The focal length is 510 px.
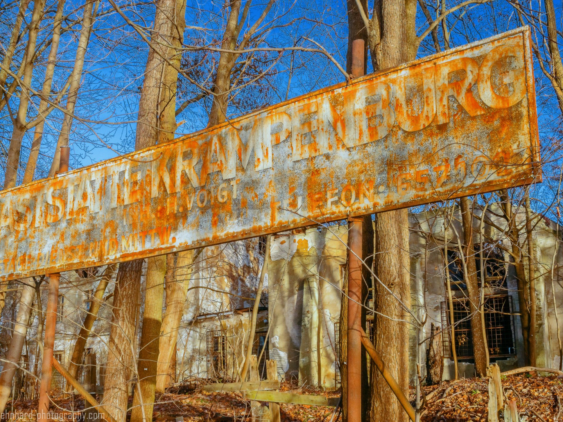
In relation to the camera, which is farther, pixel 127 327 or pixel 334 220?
pixel 127 327

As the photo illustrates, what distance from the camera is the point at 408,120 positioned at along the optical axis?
3013 millimetres

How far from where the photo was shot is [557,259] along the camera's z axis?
49.6ft

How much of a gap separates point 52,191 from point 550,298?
14.4 meters

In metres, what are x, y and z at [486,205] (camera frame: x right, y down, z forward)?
(3.38, -0.09, 8.55)

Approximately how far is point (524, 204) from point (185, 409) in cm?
966

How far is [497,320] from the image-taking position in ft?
51.7

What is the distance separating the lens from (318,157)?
10.8 ft

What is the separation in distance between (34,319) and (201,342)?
7673 millimetres

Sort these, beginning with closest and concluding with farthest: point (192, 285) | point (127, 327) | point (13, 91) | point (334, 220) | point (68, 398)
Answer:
point (334, 220) < point (127, 327) < point (13, 91) < point (68, 398) < point (192, 285)

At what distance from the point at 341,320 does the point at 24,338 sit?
4874mm

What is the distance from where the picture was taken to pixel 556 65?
9.70 m

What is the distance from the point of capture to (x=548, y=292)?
49.2ft

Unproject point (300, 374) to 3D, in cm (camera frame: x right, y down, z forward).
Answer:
(62, 552, 1734)

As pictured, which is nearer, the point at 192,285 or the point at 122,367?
the point at 122,367

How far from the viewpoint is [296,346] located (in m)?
18.4

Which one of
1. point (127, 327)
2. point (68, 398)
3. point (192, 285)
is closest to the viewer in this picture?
point (127, 327)

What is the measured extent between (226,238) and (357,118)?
1.22 metres

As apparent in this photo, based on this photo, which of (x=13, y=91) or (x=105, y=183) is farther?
(x=13, y=91)

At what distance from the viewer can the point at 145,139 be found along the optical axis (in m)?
7.92

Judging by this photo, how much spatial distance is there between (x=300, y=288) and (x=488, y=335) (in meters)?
6.43

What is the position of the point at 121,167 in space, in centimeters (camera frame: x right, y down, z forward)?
(-137, -37, 437)

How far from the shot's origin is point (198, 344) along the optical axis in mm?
20253
